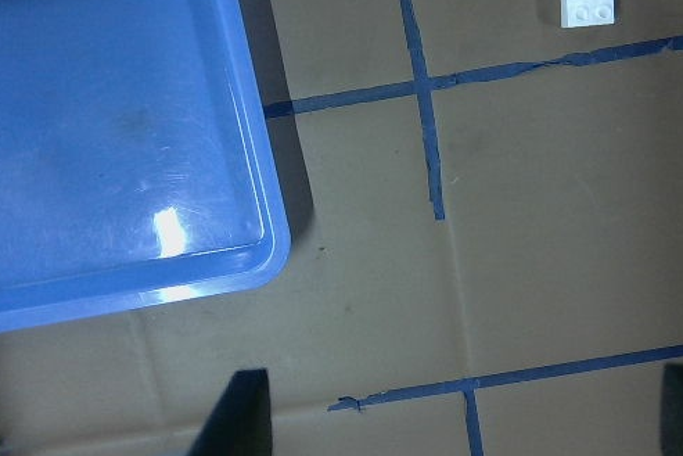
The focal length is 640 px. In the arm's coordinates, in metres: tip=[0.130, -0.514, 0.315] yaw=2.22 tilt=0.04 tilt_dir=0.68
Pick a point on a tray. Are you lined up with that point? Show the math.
Tray: at (254, 94)
Going straight down, the gripper lands at: (431, 171)
Gap right in the image ≈ -0.120 m
Gap up in the image ≈ 0.061 m
Image right, in the arm's axes = (cos(yaw), sin(yaw)) = (cos(2.22), sin(2.22)) = (-0.605, 0.797)
Image up, in the arm's axes = (-sin(yaw), cos(yaw)) = (-0.797, -0.605)
Move = gap right · image right + gap up · image up = -0.120 · (-0.605, 0.797) + 0.061 · (-0.797, -0.605) = (0.024, -0.133) m
Target = tip + move = (0.130, -0.514) + (0.024, -0.133) = (0.154, -0.647) m
Length of the move = √(0.024² + (-0.133)²) = 0.135 m
Lined up (within 0.02 m)? 0.135 ≥ 0.02, so no
